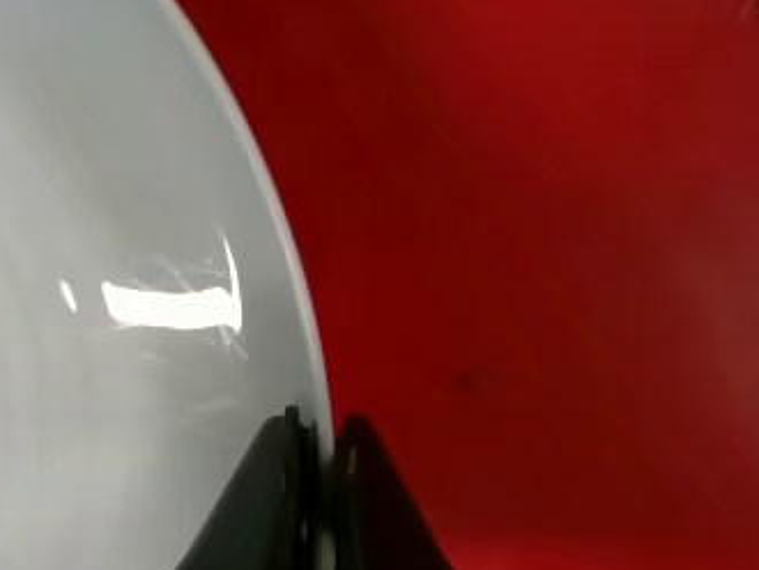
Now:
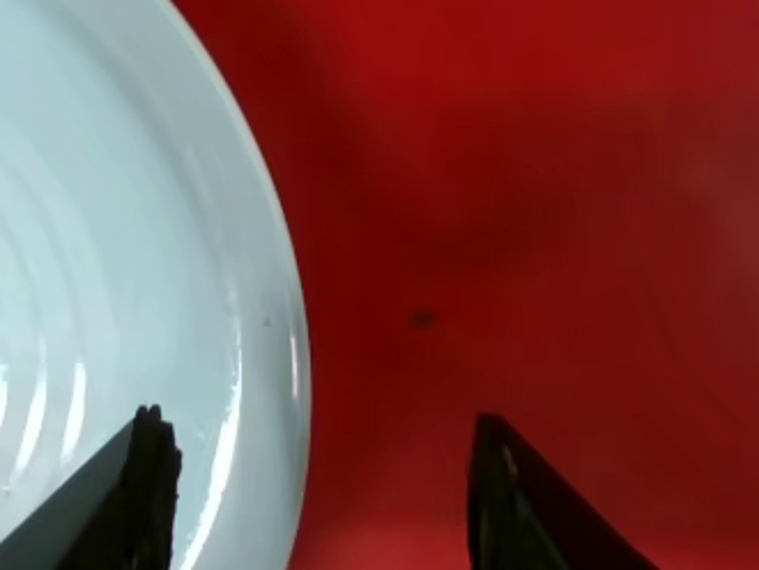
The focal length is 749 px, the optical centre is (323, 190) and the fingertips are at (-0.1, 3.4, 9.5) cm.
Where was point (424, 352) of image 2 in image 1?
[462, 410]
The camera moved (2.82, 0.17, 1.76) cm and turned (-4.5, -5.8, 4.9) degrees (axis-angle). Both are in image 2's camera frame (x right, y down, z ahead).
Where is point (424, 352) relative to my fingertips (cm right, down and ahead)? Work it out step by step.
In image 1: (462, 410)
Lens distortion: small
Without the rotation = (462, 410) rotated by (4.5, 5.8, -4.9) degrees = (555, 336)
Disparity in x = 555 - 424 = 131 px
Pixels from centre = 555 - 323 = 232 px
Depth = (focal length * move right - pixels from centre * move ahead) / disparity = (749 * 2.82 - 232 * 1.76) / 131 = (2112.18 - 408.32) / 131 = 1703.86 / 131 = 13.0 cm
Right of the camera = (x - centre x) * depth / focal length = (424 - 323) * 13.0 / 749 = 1.8 cm
Down from the camera = (y - centre y) * depth / focal length = (352 - 190) * 13.0 / 749 = 2.8 cm
From the fingertips = (right, down, depth) - fingertips = (1.8, 2.8, 13.0) - (-0.1, 3.4, 9.5) = (1.9, -0.6, 3.5) cm
Would closing now pinch that exact spot? no
